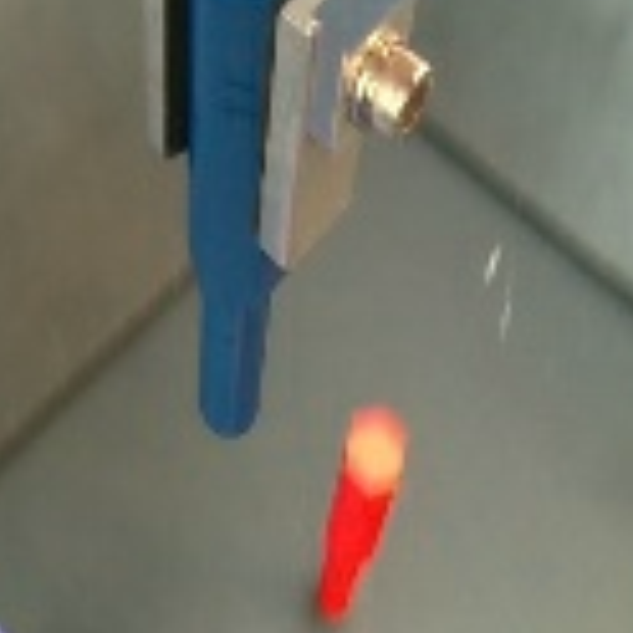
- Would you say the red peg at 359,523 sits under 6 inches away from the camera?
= No.
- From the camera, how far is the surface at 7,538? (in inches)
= 14.4
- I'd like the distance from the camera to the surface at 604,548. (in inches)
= 16.2
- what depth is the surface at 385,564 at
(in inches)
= 15.4
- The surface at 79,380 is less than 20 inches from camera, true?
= Yes.
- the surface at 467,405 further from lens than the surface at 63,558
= Yes.
